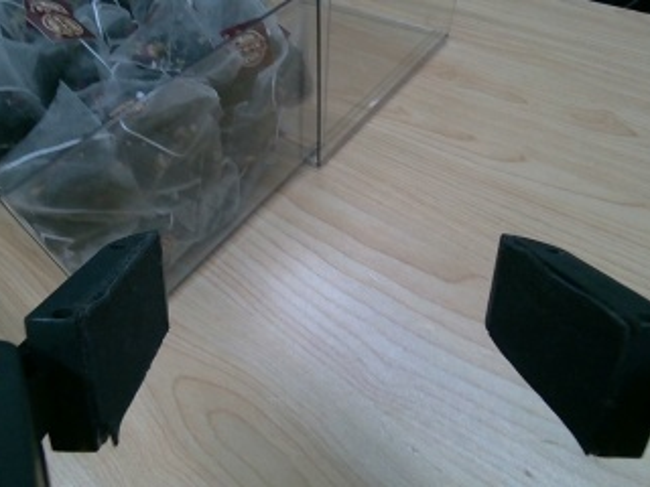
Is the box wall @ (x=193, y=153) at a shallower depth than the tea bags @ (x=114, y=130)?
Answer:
no
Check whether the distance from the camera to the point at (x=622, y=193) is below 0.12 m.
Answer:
no
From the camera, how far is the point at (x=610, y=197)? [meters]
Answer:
about 0.256 m
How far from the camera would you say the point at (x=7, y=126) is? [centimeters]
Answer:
about 14.5 cm
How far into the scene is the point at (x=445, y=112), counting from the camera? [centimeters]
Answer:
about 30.4 cm
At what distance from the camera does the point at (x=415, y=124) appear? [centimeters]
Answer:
about 29.6 cm
